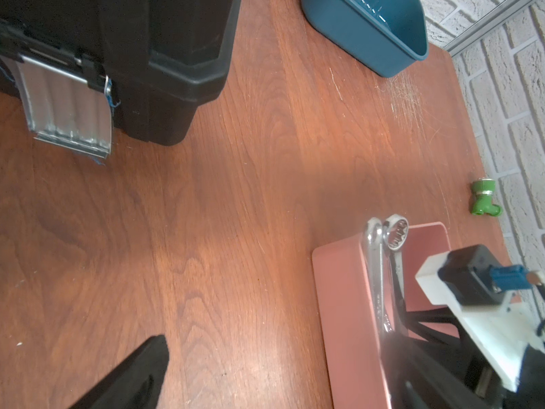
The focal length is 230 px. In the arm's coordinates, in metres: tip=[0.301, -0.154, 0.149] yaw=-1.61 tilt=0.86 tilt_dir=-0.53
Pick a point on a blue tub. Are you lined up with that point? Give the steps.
Blue tub: at (376, 29)
Where the gripper would land, going straight down: (207, 302)
Error right in the picture ≈ 0.207 m
Error up in the picture ≈ 0.353 m
Picture right, in the arm's axes = (cos(yaw), sin(yaw)) = (cos(-1.61), sin(-1.61)) = (-0.039, -0.999)
Picture up, in the arm's axes = (-sin(yaw), cos(yaw)) = (0.999, -0.039)
Move = error right × picture right + error up × picture up = 0.207 × (-0.039, -0.999) + 0.353 × (0.999, -0.039) = (0.345, -0.221) m
New position = tip + move = (0.301, -0.154) + (0.345, -0.221) = (0.646, -0.375) m
Distance to move = √(0.345² + (-0.221)²) = 0.410 m
Lined up (within 0.02 m)? 0.410 ≥ 0.02, so no
